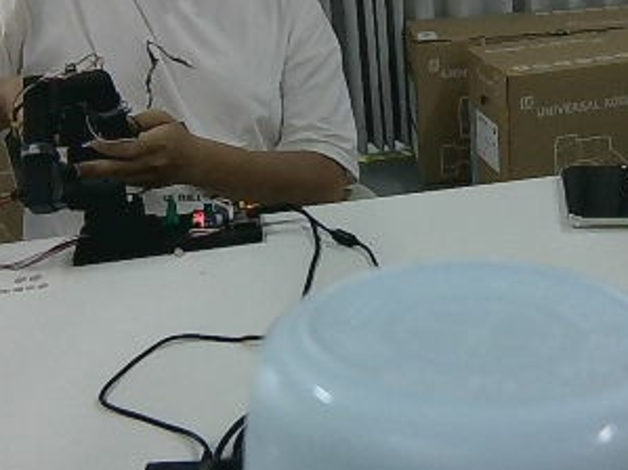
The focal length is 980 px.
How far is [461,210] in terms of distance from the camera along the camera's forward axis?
42.45 inches

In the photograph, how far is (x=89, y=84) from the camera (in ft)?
3.620

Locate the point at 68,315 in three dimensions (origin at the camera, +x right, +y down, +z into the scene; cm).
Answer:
(-22.7, 7.4, 93.9)

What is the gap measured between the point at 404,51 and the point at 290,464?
3298mm

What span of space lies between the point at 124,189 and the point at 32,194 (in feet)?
0.304

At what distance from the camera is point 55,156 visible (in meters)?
1.050

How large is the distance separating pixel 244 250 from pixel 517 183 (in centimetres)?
33.6

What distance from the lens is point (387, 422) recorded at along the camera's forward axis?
10.6cm

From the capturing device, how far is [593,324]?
0.122 metres

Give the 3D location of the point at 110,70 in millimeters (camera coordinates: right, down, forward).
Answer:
(-284, -231, 1374)

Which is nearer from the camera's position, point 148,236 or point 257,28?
point 148,236

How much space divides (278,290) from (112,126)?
1.114 ft

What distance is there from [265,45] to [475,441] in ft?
4.458

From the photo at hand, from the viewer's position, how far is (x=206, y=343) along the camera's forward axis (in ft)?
2.830

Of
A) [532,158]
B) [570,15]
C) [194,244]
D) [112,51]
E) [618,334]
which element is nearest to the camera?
[618,334]

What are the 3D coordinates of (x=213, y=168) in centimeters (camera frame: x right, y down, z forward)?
(-12.7, -8.5, 125.0)

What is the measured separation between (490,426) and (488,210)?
983 mm

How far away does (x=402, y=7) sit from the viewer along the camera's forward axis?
3317mm

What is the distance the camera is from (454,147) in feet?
10.314

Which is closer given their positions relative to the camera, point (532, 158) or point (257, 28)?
point (257, 28)

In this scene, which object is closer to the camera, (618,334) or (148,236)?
(618,334)

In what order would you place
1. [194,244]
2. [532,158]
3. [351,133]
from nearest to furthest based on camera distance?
[194,244] < [351,133] < [532,158]

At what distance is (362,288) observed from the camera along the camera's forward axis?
0.130 metres
